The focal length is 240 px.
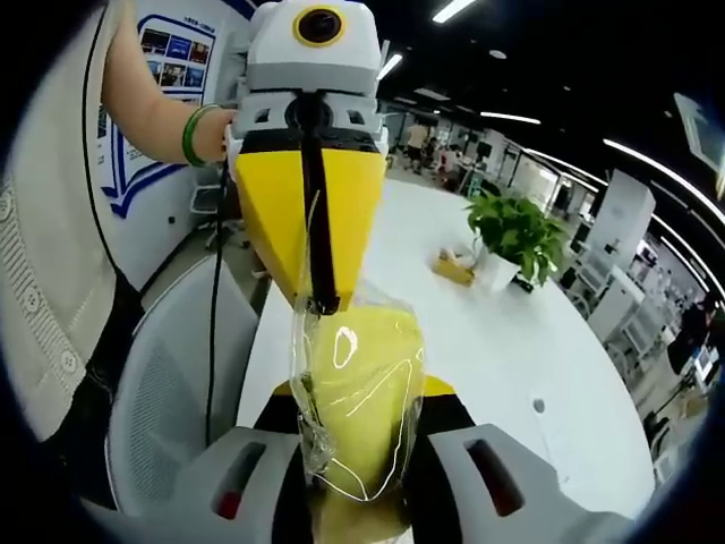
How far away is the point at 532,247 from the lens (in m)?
0.561

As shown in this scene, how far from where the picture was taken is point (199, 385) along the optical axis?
0.924ft

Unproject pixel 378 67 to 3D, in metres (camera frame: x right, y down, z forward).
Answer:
(0.009, -0.120, 0.105)

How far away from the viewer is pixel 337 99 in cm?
10.8

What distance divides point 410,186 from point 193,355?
66.48 inches

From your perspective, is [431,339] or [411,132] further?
[411,132]

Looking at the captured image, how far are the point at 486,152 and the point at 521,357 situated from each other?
18.860ft

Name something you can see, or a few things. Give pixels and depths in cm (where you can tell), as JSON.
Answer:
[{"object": "yellow silicone block", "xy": [365, 425], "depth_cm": 6.9}, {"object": "clear plastic bag", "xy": [308, 340]}, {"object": "white mesh chair", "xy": [176, 391]}, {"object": "potted plant", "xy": [519, 232], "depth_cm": 56.5}, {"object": "long white table", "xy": [510, 351], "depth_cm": 49.9}]

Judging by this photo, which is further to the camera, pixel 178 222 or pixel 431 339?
pixel 178 222

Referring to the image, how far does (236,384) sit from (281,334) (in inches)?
5.36

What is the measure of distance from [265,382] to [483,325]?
531mm

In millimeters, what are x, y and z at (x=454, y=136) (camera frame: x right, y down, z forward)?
(2293, -3321, 5053)

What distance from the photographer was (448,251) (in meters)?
0.713

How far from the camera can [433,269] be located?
0.751 meters

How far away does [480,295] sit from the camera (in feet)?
2.243

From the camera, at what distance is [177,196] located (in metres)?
1.396

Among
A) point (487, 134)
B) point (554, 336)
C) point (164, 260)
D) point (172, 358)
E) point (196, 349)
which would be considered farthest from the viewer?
point (487, 134)

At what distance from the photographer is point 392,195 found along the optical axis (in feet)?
4.430
